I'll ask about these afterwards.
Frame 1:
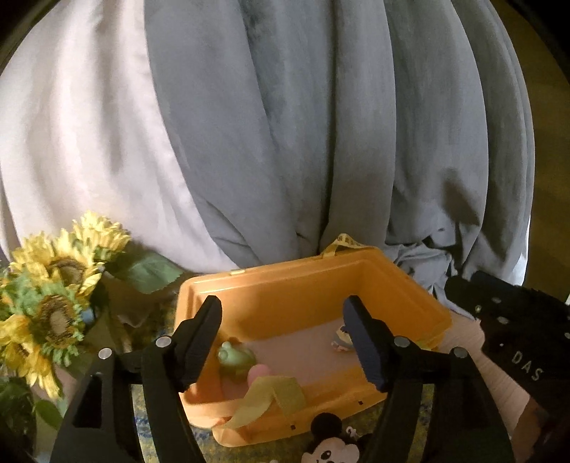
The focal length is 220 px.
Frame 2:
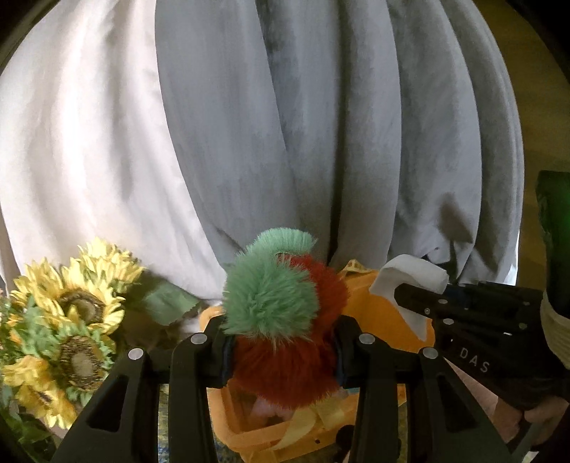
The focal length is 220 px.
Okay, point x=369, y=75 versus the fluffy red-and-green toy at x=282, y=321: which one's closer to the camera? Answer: fluffy red-and-green toy at x=282, y=321
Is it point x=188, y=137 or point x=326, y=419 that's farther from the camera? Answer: point x=188, y=137
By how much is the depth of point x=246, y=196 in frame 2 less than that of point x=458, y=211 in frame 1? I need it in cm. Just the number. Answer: 5.8
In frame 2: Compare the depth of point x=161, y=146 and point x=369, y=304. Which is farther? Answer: point x=369, y=304
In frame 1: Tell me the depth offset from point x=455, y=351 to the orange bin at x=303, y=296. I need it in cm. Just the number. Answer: 25.4
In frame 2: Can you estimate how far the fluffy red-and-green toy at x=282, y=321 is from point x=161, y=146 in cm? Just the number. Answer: 31.4
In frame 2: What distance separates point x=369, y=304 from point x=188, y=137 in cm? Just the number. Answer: 38.0
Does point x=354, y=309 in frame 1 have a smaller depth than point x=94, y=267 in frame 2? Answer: yes
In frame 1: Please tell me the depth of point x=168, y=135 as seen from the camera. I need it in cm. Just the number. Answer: 27.4
